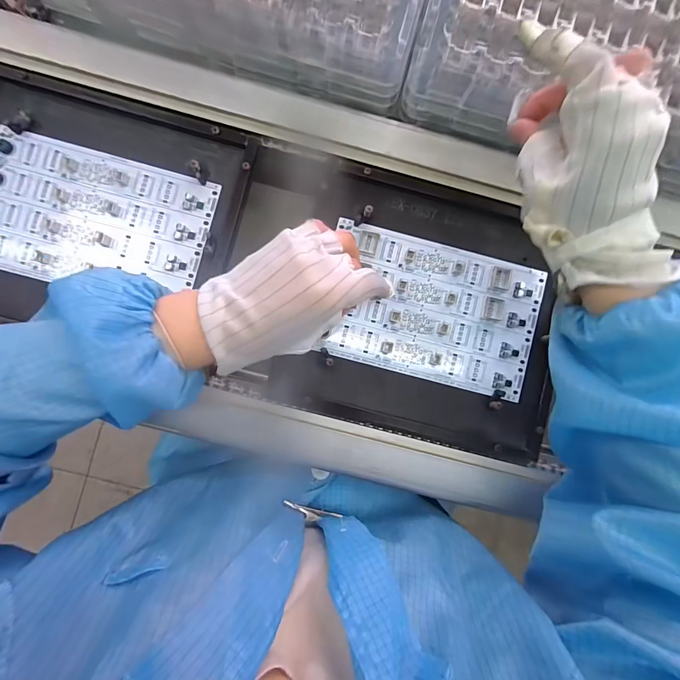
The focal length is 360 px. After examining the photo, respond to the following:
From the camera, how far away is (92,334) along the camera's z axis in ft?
0.65

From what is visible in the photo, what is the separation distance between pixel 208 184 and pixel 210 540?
30.4 centimetres

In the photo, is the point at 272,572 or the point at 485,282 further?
the point at 485,282

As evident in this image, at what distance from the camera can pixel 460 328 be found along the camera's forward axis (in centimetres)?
34.8

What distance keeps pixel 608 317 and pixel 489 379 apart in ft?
0.44

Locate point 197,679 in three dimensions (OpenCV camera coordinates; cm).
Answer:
(-6.7, 16.1, 17.0)

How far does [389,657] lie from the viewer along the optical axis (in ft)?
0.63

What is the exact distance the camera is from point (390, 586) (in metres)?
0.23

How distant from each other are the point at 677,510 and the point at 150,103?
0.54 meters

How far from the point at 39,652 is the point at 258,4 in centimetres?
44.2

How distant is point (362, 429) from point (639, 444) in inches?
8.15

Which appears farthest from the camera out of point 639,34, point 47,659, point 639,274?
point 639,34

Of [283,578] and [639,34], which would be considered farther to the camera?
[639,34]

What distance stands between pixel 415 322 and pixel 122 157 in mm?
323

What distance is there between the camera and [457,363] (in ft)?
1.13

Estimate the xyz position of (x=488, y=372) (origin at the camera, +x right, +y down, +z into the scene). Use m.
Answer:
(0.144, 0.032, 0.346)

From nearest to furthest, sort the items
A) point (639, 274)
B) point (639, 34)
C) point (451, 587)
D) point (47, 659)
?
point (47, 659) → point (639, 274) → point (451, 587) → point (639, 34)

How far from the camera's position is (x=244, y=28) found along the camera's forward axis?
312 mm

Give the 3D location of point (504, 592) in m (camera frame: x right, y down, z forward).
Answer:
(0.115, 0.175, 0.247)

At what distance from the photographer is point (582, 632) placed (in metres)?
0.21

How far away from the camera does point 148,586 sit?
20.9 centimetres

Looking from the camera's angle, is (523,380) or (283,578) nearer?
(283,578)

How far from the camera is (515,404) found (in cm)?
34.6
